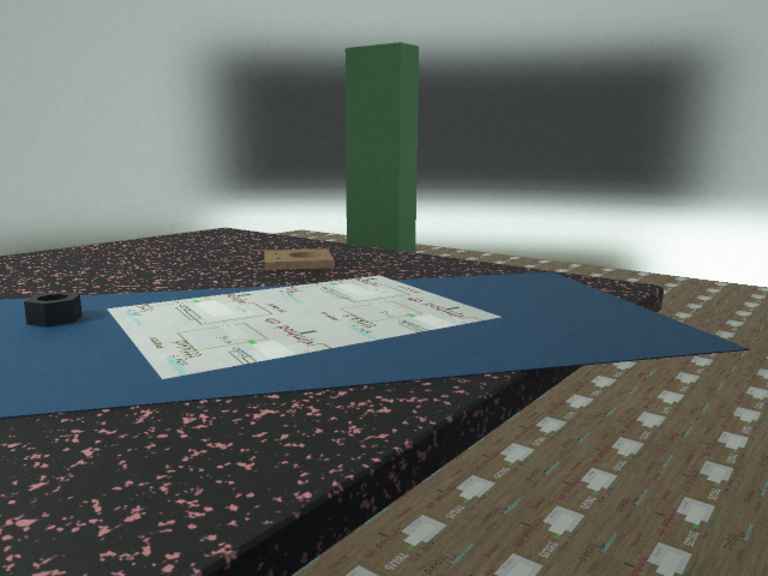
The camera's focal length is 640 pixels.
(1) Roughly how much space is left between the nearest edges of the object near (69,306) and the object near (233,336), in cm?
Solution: 2cm.
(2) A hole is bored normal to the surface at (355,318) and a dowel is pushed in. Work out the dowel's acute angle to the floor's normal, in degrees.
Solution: 0 degrees.
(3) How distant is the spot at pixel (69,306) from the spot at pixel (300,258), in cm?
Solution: 31cm.
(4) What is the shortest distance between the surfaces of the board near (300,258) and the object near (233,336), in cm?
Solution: 7cm.
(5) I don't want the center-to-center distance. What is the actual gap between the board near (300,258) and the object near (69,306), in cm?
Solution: 25cm.
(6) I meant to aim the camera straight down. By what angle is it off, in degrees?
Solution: 77 degrees.
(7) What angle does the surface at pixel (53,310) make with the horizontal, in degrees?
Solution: 89 degrees.
